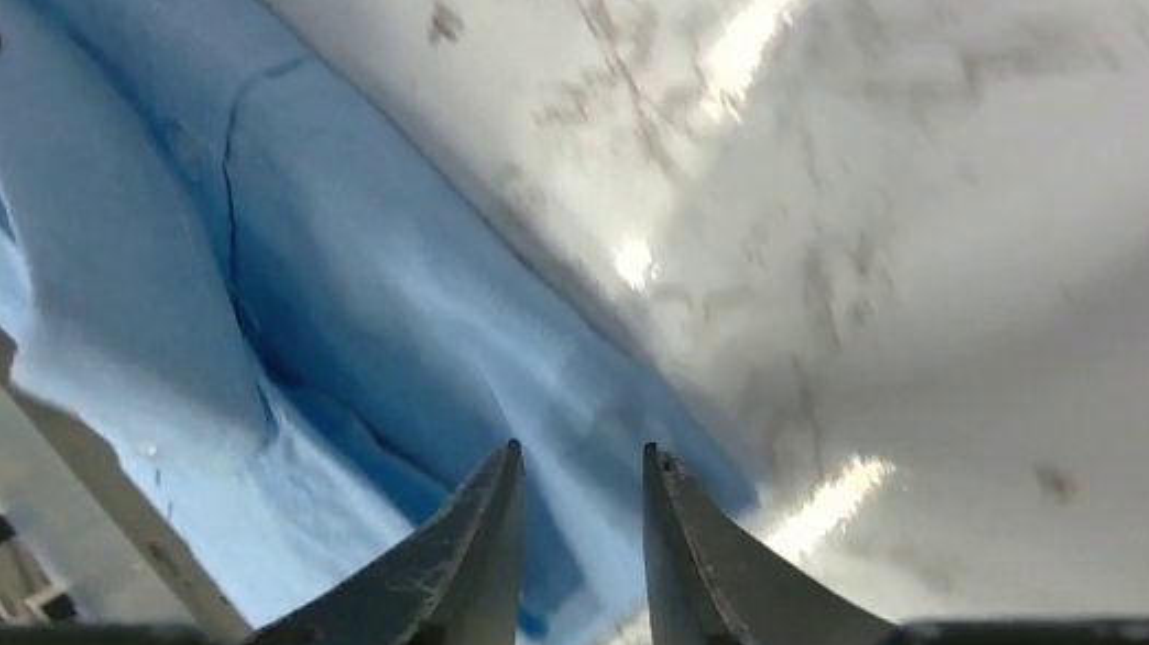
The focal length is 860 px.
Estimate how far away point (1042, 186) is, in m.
0.098
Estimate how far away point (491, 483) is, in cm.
12.5
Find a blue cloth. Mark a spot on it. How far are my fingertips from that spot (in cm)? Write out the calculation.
Where the fingertips would meet: pixel (581, 472), depth ≈ 14.9 cm
Blue cloth: pixel (163, 245), depth ≈ 16.2 cm
Forward = object depth − fingertip depth = 16.2 − 14.9 = 1.3 cm
Right of the fingertips ≈ -7.9 cm
Down from the fingertips ≈ -4.1 cm
Straight-line distance = √(forward² + right² + down²) = √(1.3² + (-7.9)² + (-4.1)²) = 9.0 cm
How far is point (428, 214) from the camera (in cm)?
16.1
